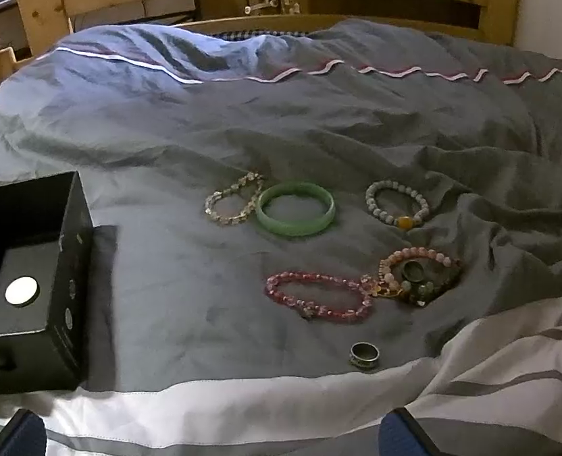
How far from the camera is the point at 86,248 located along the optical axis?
0.323 m

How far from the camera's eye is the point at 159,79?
0.560 metres

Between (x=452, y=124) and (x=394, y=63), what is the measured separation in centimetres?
18.0

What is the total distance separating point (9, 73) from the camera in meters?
0.758

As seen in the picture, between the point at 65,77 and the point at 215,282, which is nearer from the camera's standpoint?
the point at 215,282

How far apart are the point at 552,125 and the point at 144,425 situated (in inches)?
25.60

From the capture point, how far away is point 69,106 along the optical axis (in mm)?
456

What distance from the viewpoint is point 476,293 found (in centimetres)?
29.8

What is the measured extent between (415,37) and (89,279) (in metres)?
0.678

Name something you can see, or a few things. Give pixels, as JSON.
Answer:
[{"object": "tangled bracelets", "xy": [414, 279]}]

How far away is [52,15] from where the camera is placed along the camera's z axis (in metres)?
0.709

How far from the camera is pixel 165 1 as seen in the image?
1753mm

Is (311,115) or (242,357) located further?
(311,115)

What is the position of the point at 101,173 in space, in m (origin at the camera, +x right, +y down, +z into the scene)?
(-0.183, -0.062, 0.406)

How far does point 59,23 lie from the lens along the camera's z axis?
0.728m

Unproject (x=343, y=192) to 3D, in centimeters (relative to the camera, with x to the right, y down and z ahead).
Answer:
(6.2, -3.6, 41.2)

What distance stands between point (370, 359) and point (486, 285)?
4.55 inches

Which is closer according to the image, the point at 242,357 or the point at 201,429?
the point at 201,429
